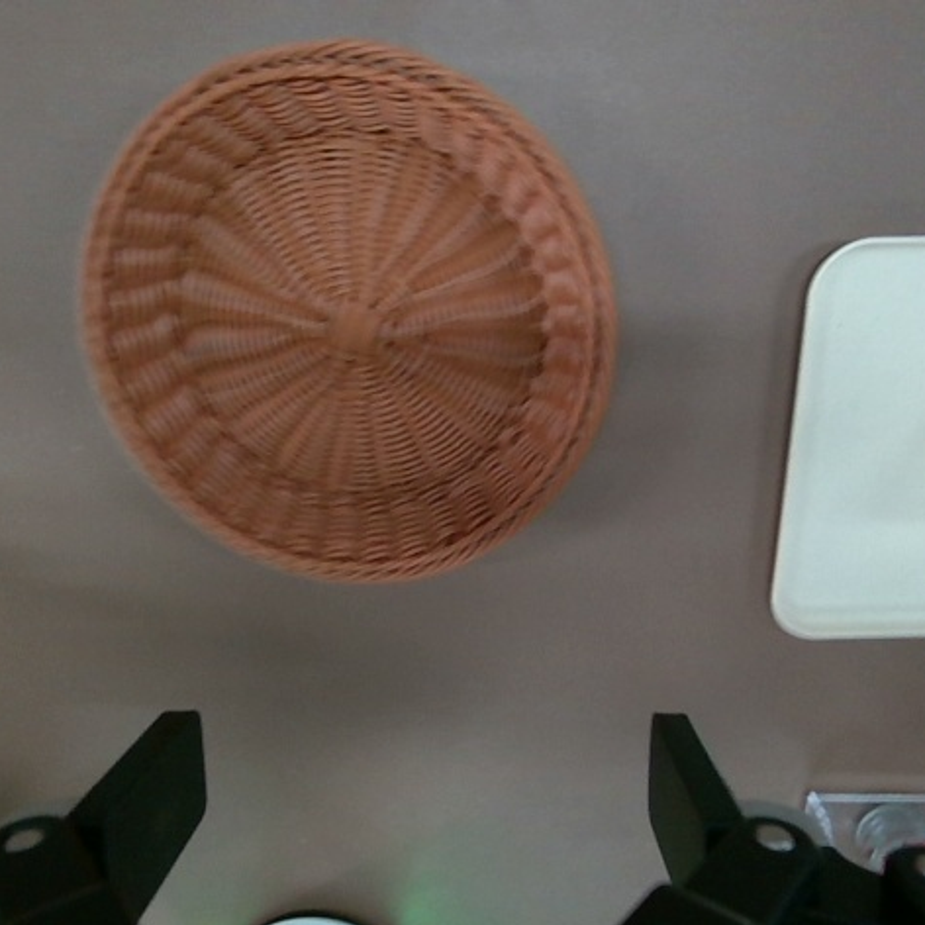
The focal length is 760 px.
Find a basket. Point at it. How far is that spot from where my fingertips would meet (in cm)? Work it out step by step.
Where the fingertips would meet: at (433, 724), depth ~ 16.3 cm
Basket: at (351, 304), depth ~ 44.3 cm
Ahead = object depth - fingertip depth = 44.3 - 16.3 = 28.0 cm
Right of the fingertips ~ -6.8 cm
Down from the fingertips ~ -15.5 cm
Total distance = sqrt(ahead**2 + right**2 + down**2) = sqrt(28.0**2 + (-6.8)**2 + (-15.5)**2) = 32.7 cm
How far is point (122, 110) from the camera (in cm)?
42.5
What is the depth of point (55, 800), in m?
0.61
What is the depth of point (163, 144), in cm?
38.2
